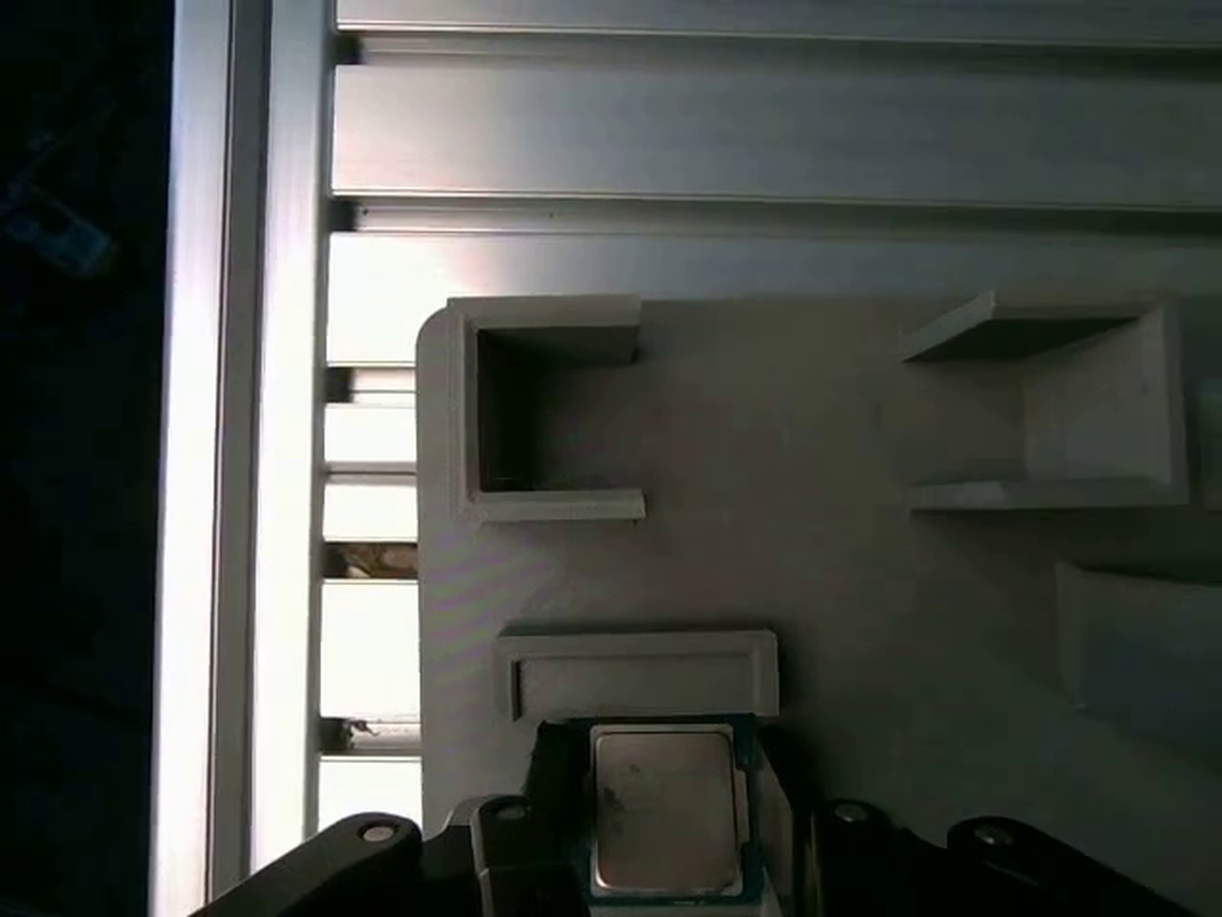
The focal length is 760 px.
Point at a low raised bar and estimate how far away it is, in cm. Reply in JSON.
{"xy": [636, 673], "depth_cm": 15.7}
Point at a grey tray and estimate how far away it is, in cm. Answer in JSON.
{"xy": [858, 633], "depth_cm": 16.7}
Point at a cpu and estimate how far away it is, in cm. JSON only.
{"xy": [661, 812], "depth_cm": 15.2}
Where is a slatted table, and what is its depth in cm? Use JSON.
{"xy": [764, 153], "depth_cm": 17.7}
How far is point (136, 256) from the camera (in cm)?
100.2
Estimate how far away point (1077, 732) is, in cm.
16.7
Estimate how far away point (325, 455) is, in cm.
17.5
